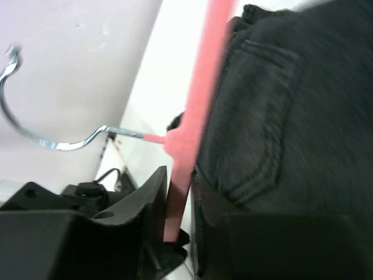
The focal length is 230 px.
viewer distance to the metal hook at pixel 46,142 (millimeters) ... 670
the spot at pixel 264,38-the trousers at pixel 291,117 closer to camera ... trousers at pixel 291,117
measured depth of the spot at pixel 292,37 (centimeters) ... 23.7
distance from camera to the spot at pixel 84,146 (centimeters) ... 72.7
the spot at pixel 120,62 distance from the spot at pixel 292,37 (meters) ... 0.538
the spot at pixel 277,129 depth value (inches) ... 9.0
